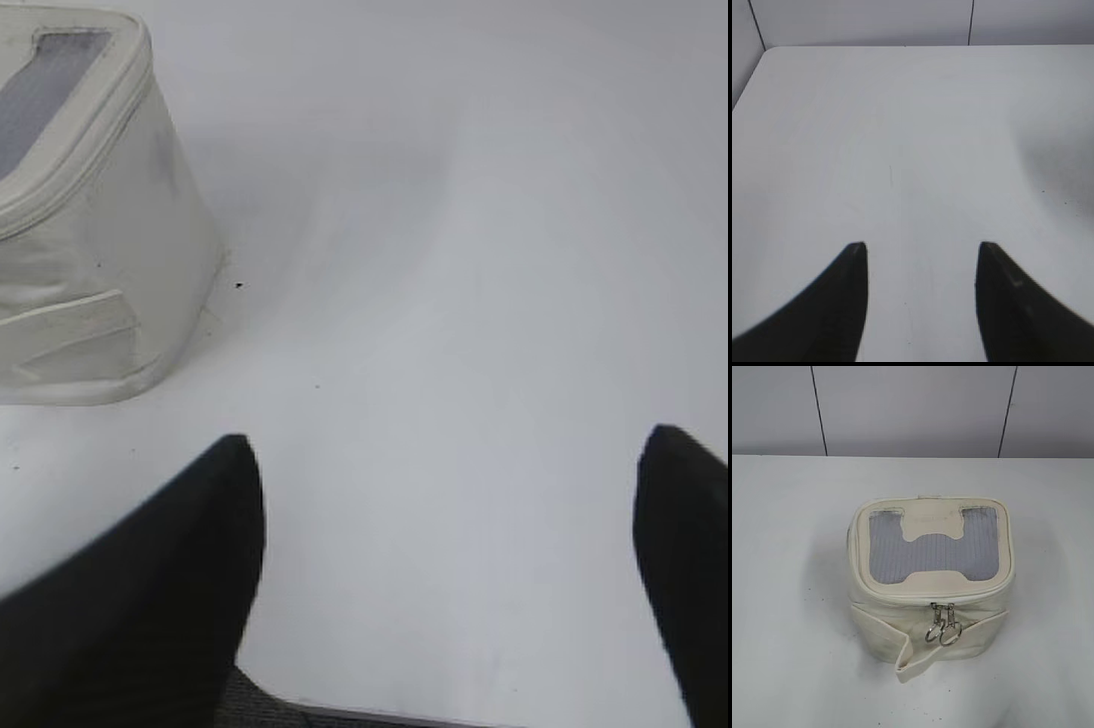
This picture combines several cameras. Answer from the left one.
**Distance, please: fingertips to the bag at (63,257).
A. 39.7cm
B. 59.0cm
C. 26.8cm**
C. 26.8cm

